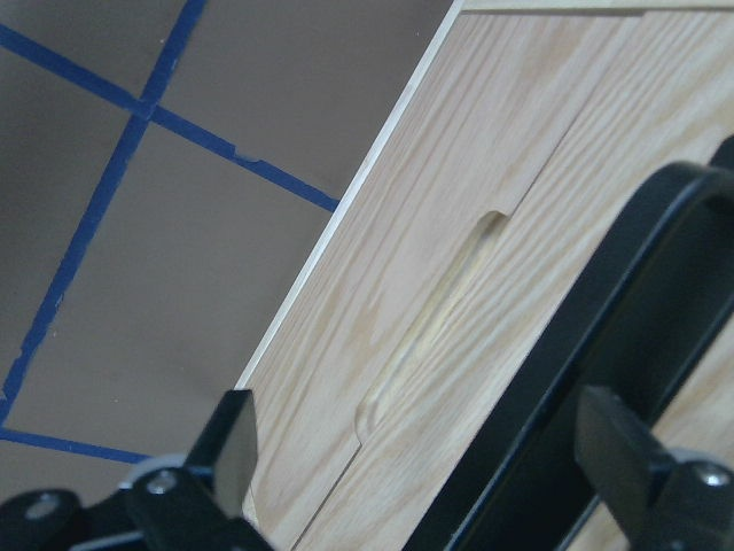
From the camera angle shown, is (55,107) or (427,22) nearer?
(55,107)

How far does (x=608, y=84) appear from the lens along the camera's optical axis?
8.08 inches

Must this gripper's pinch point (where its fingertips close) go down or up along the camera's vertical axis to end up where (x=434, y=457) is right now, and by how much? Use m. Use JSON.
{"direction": "down", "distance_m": 0.036}

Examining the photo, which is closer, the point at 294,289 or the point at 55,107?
the point at 55,107

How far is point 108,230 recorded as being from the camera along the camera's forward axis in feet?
1.06

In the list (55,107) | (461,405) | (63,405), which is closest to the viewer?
(461,405)

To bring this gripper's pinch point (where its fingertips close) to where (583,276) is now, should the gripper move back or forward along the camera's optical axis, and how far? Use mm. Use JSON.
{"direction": "back", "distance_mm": 20}

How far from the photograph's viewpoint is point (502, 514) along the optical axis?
14.4 cm

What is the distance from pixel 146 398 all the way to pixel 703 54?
374 mm

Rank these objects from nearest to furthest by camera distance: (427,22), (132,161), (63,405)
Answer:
1. (132,161)
2. (427,22)
3. (63,405)

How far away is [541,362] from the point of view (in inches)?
5.56

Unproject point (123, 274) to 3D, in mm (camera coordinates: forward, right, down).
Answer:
(337, -159, 1)

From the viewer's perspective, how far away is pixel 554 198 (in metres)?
0.21

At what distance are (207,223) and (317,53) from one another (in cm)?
12.5

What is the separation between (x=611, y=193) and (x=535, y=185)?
37mm

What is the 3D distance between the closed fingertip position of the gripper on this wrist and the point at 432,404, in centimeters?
7.1

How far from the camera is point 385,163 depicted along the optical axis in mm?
334

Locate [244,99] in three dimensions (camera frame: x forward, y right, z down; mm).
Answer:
(318, -78, -103)

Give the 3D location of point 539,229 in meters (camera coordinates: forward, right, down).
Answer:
(0.210, 0.064, -0.017)

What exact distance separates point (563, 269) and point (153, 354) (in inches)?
11.22

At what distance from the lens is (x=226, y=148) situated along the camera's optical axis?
32.6cm

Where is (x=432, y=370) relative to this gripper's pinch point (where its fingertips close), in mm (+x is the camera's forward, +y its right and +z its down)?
(74, 13, 3)

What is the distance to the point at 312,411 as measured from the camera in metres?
0.30

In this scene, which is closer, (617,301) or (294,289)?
(617,301)

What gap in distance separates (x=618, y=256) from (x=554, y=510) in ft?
0.24

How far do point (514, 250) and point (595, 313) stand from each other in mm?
87

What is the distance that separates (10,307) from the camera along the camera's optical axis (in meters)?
0.32
